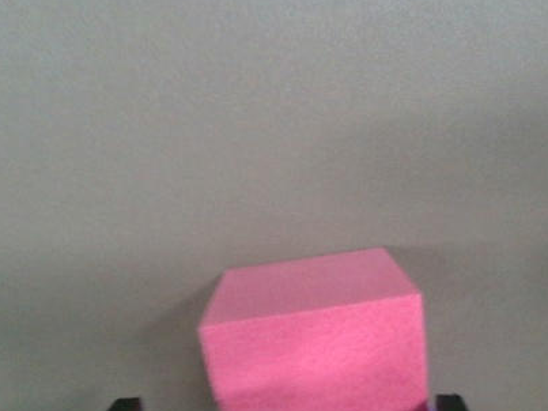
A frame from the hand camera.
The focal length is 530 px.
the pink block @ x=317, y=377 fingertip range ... 2.6 cm.
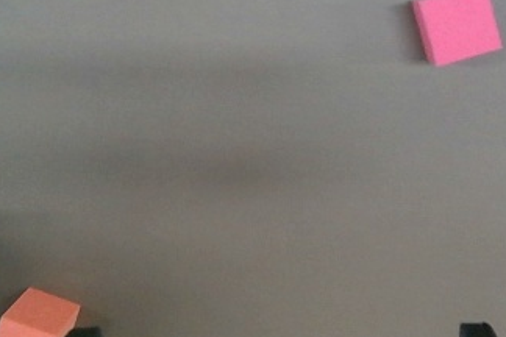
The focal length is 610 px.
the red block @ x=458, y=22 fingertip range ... 41.3 cm.
